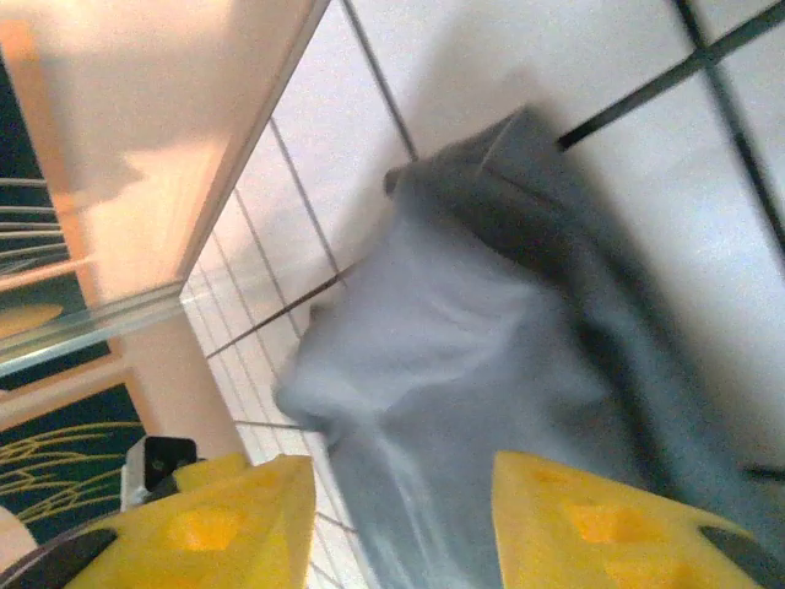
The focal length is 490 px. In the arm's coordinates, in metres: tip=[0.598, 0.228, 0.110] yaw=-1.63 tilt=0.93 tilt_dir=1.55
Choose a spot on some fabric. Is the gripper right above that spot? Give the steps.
Fabric: pixel (497, 325)
Going straight down, the gripper lands at: (629, 338)
Error right in the picture ≈ -0.039 m
Error up in the picture ≈ -0.010 m (measured in the arm's xy plane; from this camera angle, the point appears above the landing spot)
Picture right, in the arm's axes = (cos(yaw), sin(yaw)) = (cos(-1.63), sin(-1.63)) = (-0.059, -0.998)
Picture up, in the arm's axes = (-sin(yaw), cos(yaw)) = (0.998, -0.059)
Move = error right · picture right + error up · picture up = -0.039 · (-0.059, -0.998) + (-0.010) · (0.998, -0.059) = (-0.008, 0.040) m
New position = tip + move = (0.598, 0.228) + (-0.008, 0.040) = (0.590, 0.268) m
Distance to move = √((-0.008)² + 0.040²) = 0.041 m
Lined up (within 0.02 m)? 0.041 ≥ 0.02, so no
